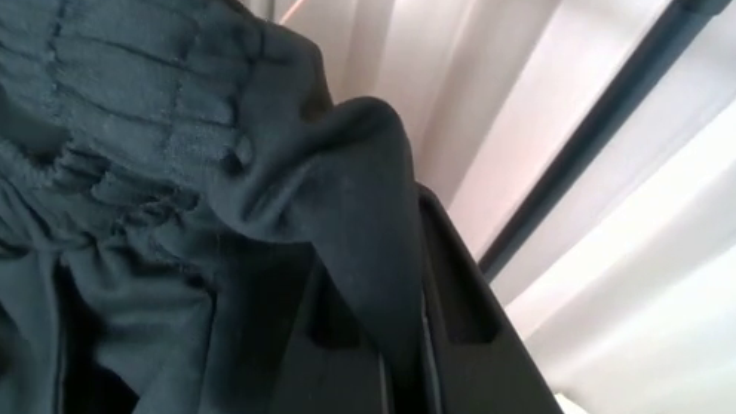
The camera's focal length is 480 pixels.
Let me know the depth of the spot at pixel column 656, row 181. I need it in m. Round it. 0.75 meters
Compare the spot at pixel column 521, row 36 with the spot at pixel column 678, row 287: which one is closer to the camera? The spot at pixel column 521, row 36
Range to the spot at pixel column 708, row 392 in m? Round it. 1.04 meters
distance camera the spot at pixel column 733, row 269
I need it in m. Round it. 0.80 meters
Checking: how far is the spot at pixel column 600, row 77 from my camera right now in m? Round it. 0.68 meters
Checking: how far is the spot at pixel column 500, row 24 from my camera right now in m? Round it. 0.69 meters
